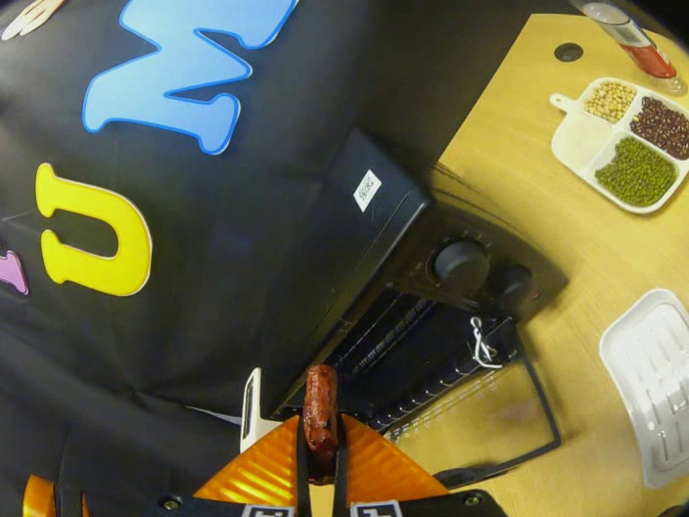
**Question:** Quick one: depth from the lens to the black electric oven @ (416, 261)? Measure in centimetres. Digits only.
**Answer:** 20.3

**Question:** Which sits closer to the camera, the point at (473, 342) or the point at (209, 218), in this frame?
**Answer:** point at (473, 342)

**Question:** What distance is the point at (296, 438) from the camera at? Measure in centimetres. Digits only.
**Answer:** 10.2

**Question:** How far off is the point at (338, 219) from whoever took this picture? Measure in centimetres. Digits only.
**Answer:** 30.2

